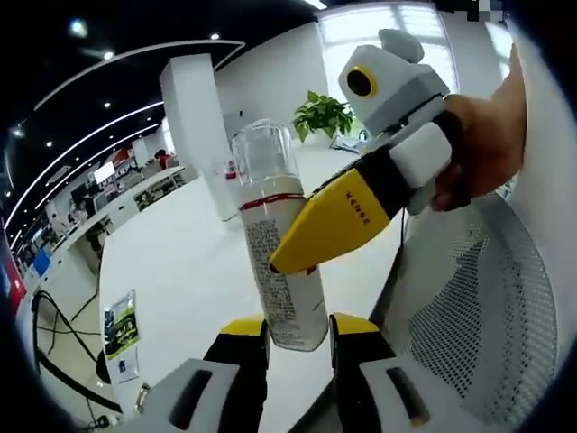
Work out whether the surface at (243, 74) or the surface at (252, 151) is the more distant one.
The surface at (243, 74) is more distant.
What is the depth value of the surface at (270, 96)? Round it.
About 2.49 m from the camera.
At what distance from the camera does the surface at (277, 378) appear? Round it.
I'd estimate 0.16 m.
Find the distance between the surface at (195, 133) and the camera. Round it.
It's roughly 2.21 m from the lens.
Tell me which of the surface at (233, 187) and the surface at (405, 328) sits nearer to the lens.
The surface at (405, 328), I think.
